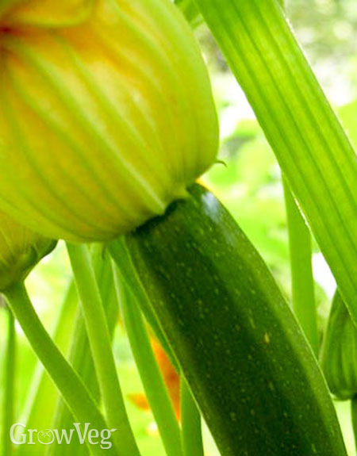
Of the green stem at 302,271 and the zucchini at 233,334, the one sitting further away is the green stem.
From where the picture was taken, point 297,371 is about 21.6 in away.
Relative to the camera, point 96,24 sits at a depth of 19.7 in.
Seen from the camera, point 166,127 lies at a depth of 20.0 in.
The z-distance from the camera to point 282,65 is 22.0 in.
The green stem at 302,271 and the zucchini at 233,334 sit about 4.9 in from each other.
